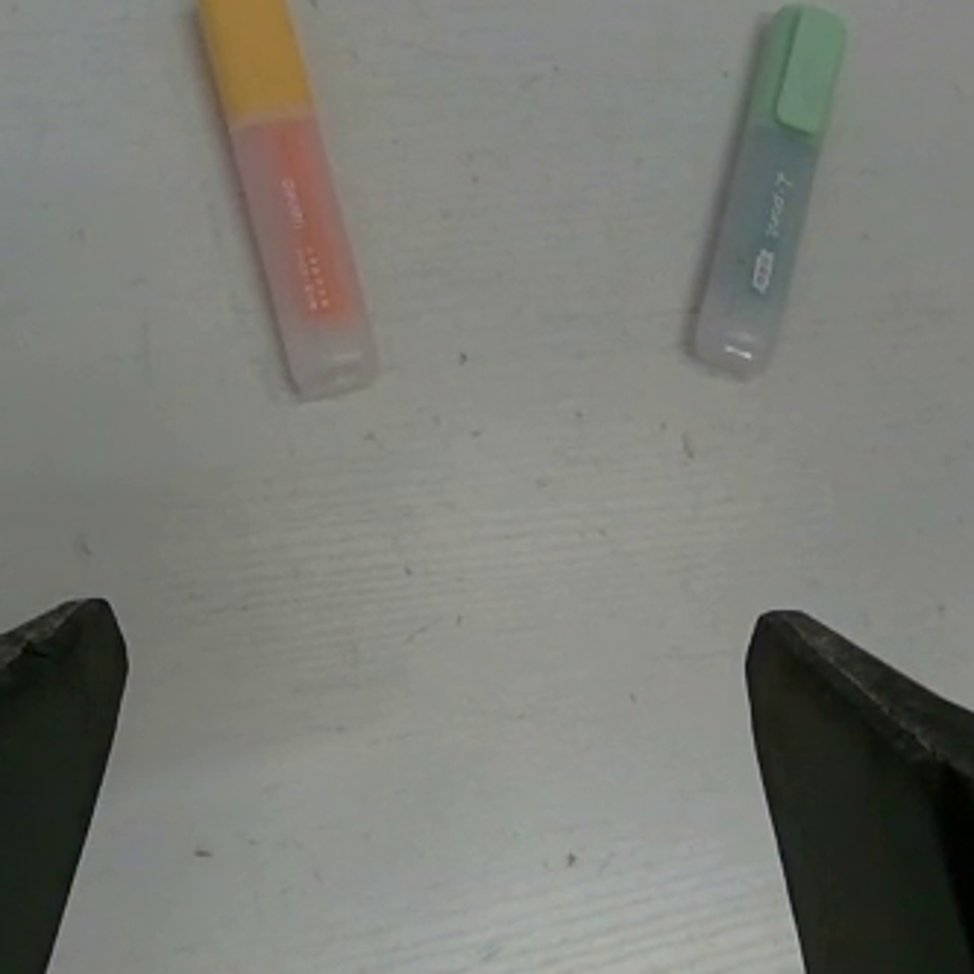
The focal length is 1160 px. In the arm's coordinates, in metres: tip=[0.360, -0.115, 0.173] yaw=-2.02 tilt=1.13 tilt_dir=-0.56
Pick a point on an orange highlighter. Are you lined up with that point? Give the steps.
Orange highlighter: at (262, 80)
Where the gripper would land if lowered vertically: (313, 704)
Gap right in the image ≈ -0.022 m
Gap up in the image ≈ 0.160 m
Image right, in the arm's axes = (cos(yaw), sin(yaw)) = (cos(-2.02), sin(-2.02)) = (-0.434, -0.901)
Image up, in the arm's axes = (-sin(yaw), cos(yaw)) = (0.901, -0.434)
Move = gap right × image right + gap up × image up = -0.022 × (-0.434, -0.901) + 0.160 × (0.901, -0.434) = (0.154, -0.050) m
Target = tip + move = (0.360, -0.115) + (0.154, -0.050) = (0.514, -0.165) m
Length of the move = √(0.154² + (-0.050)²) = 0.162 m
Lined up (within 0.02 m)? 0.162 ≥ 0.02, so no
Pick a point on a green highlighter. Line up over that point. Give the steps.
Green highlighter: at (802, 51)
Where the gripper would land if lowered vertically: (313, 704)
Gap right in the image ≈ 0.134 m
Gap up in the image ≈ 0.191 m
Image right, in the arm's axes = (cos(yaw), sin(yaw)) = (cos(-2.02), sin(-2.02)) = (-0.434, -0.901)
Image up, in the arm's axes = (-sin(yaw), cos(yaw)) = (0.901, -0.434)
Move = gap right × image right + gap up × image up = 0.134 × (-0.434, -0.901) + 0.191 × (0.901, -0.434) = (0.114, -0.204) m
Target = tip + move = (0.360, -0.115) + (0.114, -0.204) = (0.474, -0.319) m
Length of the move = √(0.114² + (-0.204)²) = 0.234 m
Already lined up (within 0.02 m)? 0.234 ≥ 0.02, so no
